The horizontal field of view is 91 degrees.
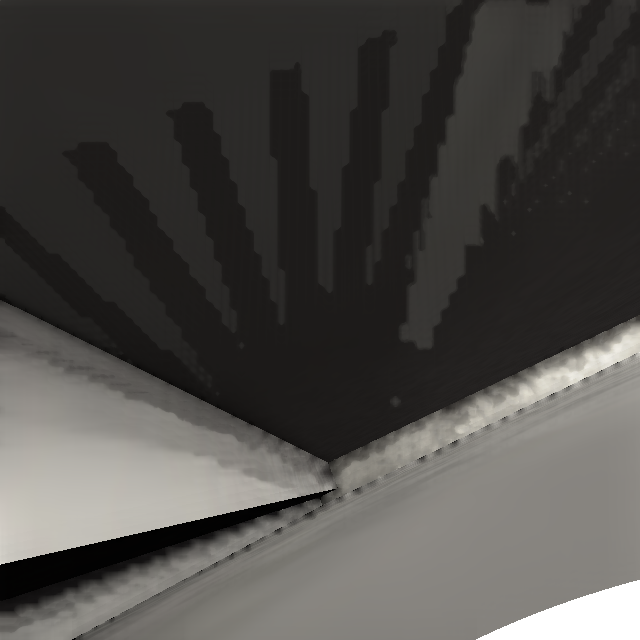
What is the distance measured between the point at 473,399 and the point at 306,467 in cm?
90.5

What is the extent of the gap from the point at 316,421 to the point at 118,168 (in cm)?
52.5

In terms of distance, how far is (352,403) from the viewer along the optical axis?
1.869ft

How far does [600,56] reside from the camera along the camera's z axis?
6.11 inches

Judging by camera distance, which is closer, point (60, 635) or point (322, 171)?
point (322, 171)

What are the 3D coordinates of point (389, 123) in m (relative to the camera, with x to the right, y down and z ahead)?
(0.031, -0.087, 0.139)

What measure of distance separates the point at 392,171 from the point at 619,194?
0.28 metres

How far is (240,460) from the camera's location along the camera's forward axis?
331 millimetres

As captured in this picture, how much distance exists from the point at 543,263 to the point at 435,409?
997mm

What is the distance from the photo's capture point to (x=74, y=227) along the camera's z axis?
0.402 ft

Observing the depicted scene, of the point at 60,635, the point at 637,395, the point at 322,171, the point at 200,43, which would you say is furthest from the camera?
the point at 60,635

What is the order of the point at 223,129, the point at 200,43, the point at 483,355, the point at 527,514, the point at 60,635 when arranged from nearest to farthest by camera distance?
the point at 527,514, the point at 200,43, the point at 223,129, the point at 60,635, the point at 483,355

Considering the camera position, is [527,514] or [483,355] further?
[483,355]

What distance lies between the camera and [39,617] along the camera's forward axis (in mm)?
171

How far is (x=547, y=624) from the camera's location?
3.235 feet

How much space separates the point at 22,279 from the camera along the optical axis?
0.431 ft

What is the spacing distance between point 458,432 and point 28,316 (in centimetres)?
139.8

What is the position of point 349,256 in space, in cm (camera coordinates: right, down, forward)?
(2.0, -4.2, 20.7)

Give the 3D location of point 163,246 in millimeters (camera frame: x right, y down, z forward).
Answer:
(-73, -34, 145)

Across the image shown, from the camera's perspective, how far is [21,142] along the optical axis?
0.10 meters

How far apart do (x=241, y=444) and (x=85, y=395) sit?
0.22 m

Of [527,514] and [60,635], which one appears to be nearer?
[527,514]

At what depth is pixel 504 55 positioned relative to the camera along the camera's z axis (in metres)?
0.14
